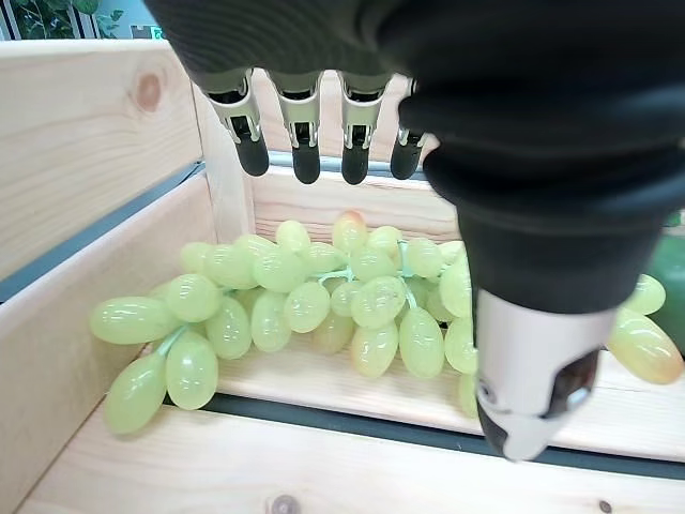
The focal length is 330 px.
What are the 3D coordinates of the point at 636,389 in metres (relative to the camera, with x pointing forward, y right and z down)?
(0.188, 0.161, 0.064)

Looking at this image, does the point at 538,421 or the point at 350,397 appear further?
the point at 350,397

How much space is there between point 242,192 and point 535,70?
0.24m

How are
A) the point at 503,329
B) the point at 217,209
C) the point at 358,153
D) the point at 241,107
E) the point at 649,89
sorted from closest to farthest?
the point at 649,89 < the point at 503,329 < the point at 241,107 < the point at 358,153 < the point at 217,209

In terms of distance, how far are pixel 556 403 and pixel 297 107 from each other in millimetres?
134

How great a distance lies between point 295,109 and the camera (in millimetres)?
139

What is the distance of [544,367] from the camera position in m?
0.06

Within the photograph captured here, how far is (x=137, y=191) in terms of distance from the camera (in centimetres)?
18.8

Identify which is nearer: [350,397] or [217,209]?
[350,397]

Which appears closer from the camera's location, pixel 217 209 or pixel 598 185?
pixel 598 185

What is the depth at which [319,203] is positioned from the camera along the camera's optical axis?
0.27 m

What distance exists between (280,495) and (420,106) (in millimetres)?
149

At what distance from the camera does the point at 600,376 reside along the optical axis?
7.61 inches

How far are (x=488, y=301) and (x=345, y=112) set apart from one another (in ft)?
0.37

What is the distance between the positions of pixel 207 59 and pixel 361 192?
195 mm

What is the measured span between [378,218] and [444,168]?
21.5 cm

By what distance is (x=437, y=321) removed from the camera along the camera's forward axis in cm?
17.3

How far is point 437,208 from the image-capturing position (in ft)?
0.87

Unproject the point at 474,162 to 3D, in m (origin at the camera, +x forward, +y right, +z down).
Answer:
(0.054, 0.020, -0.018)

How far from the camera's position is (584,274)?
53 millimetres

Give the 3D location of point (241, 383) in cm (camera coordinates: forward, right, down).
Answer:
(18.0, -5.8, 5.8)

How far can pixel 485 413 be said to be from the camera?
78 millimetres

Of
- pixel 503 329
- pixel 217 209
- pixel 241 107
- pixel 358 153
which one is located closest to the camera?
pixel 503 329
